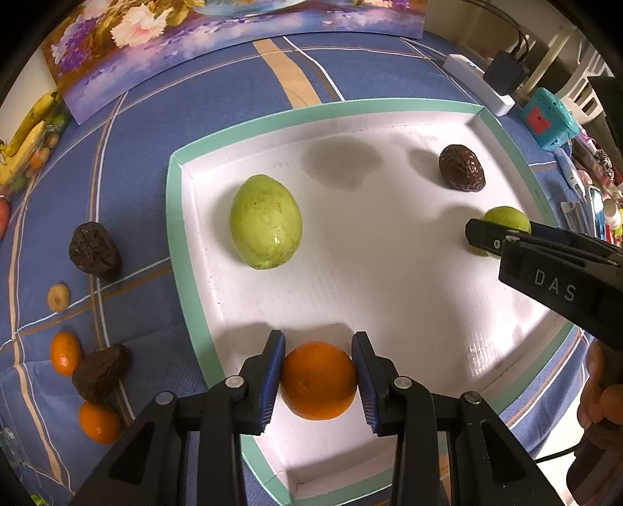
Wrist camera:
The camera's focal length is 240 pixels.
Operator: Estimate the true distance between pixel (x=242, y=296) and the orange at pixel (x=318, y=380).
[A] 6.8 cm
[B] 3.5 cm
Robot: A
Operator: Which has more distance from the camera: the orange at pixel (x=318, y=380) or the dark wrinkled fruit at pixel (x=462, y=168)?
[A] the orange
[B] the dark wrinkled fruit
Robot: B
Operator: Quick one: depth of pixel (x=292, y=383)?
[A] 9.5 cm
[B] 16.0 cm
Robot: A
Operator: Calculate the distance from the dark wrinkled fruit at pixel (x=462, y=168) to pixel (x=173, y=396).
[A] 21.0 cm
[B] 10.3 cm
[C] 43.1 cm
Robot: A
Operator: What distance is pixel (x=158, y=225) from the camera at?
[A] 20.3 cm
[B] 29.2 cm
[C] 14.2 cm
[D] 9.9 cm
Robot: C
